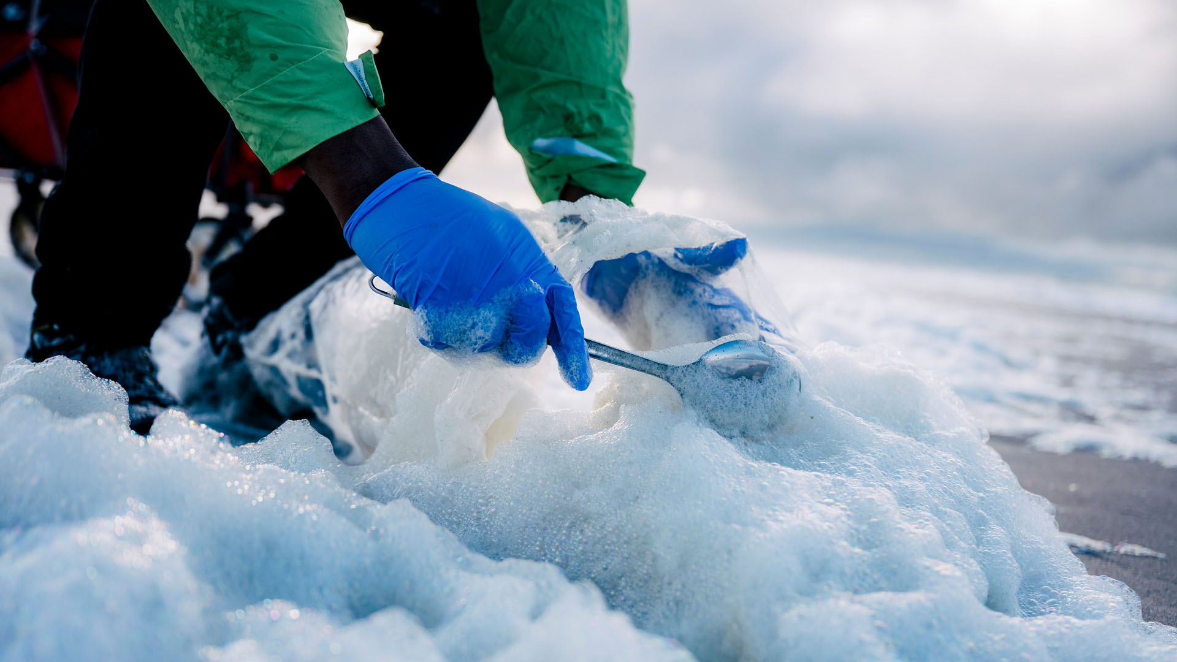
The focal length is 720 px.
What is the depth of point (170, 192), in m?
0.55
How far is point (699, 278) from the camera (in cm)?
54.8
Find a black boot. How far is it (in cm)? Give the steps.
Location: (111, 369)
Endpoints: (33, 328), (178, 406)
Span in the image = sqrt((178 - 33)^2 + (406 - 328)^2) = 165 px
True span: about 12.6 cm
Distance = focal length * true span / span in the image = 720 * 12.6 / 165 = 55.0 cm
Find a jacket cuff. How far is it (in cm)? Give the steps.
Location: (303, 108)
Endpoints: (241, 132), (378, 79)
Span in the image = sqrt((378 - 241)^2 + (132 - 79)^2) = 147 px
True span: about 8.4 cm
Distance = focal length * true span / span in the image = 720 * 8.4 / 147 = 41.1 cm
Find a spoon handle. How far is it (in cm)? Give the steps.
Location: (592, 346)
Endpoints: (368, 286), (667, 371)
Span in the image = sqrt((667 - 368)^2 + (371 - 286)^2) = 311 px
True span: about 19.9 cm
Distance = focal length * true span / span in the image = 720 * 19.9 / 311 = 46.1 cm
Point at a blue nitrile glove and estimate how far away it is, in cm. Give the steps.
Location: (469, 273)
Endpoints: (368, 198), (591, 372)
Span in the image = sqrt((591 - 368)^2 + (372 - 198)^2) = 283 px
True span: about 16.7 cm
Distance = focal length * true span / span in the image = 720 * 16.7 / 283 = 42.5 cm
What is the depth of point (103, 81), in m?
0.52
